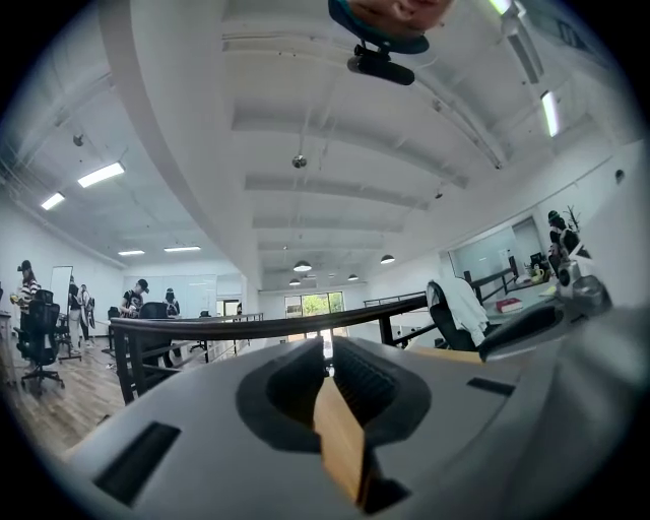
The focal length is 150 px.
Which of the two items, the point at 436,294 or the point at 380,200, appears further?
the point at 380,200

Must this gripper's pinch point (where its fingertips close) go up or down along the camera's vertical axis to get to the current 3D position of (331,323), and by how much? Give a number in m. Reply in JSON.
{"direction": "down", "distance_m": 0.275}

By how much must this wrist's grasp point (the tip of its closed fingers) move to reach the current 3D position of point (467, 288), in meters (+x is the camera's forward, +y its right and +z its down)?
(0.621, 0.860, 0.125)

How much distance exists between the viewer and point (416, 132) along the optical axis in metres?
2.004

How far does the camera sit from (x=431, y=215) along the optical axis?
14.502ft

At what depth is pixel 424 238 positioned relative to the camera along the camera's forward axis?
491.0 centimetres

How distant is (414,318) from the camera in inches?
173.43

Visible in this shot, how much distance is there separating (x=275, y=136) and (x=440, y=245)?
5615 millimetres

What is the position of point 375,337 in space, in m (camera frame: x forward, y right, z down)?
(4.805, 1.697, 2.688)

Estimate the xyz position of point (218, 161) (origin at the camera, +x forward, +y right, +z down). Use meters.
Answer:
(1.617, -1.455, -1.334)

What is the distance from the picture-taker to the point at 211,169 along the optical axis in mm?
1477

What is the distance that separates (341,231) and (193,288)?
16.758 ft

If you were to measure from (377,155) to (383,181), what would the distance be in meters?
0.847

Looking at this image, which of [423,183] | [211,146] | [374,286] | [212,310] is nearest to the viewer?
[211,146]

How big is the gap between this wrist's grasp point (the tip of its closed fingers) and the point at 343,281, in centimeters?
602.5

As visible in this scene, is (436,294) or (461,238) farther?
(461,238)

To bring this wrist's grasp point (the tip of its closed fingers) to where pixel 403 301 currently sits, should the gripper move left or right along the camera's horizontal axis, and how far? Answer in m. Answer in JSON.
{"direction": "right", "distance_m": 0.494}

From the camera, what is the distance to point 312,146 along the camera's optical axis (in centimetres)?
229.2

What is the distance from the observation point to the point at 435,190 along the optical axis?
3.532m

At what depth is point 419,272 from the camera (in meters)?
5.008

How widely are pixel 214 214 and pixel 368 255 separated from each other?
5.412 m

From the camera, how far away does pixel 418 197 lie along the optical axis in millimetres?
3883

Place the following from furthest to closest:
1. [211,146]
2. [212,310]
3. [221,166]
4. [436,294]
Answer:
1. [212,310]
2. [221,166]
3. [211,146]
4. [436,294]

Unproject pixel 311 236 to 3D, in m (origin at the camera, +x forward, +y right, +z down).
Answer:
(4.939, -0.481, -0.780)

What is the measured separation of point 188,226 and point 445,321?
5114 mm

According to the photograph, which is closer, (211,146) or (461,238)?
(211,146)

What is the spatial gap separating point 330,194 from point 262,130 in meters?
2.021
